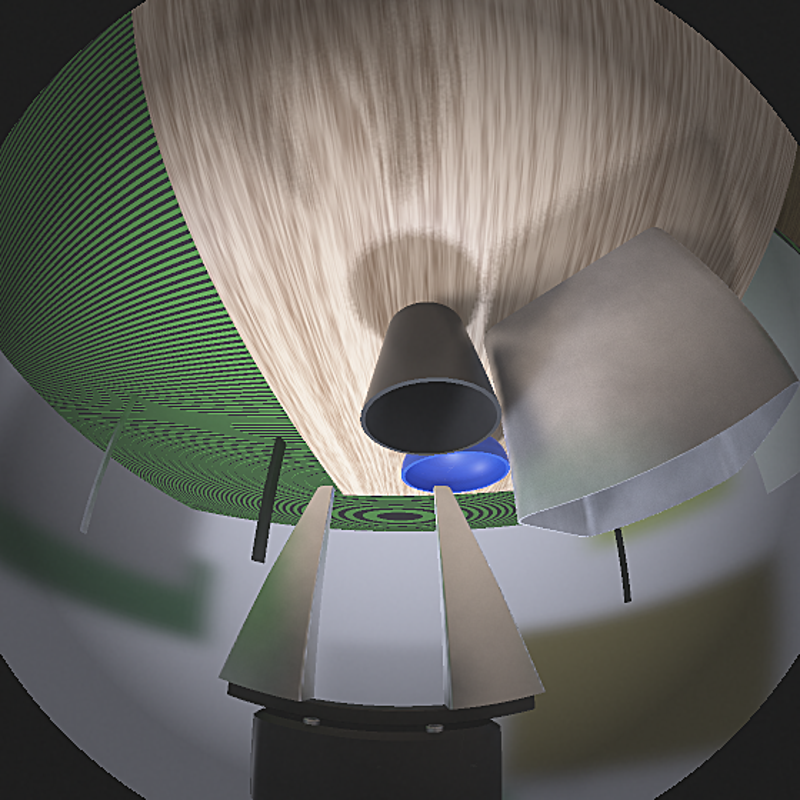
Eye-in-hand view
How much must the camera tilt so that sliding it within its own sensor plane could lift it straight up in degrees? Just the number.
37
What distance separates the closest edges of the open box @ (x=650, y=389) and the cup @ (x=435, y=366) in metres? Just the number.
0.005
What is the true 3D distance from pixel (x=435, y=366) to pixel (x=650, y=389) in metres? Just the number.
0.121
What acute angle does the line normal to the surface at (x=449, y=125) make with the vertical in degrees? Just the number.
0
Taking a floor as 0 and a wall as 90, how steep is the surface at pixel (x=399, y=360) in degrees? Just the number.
81
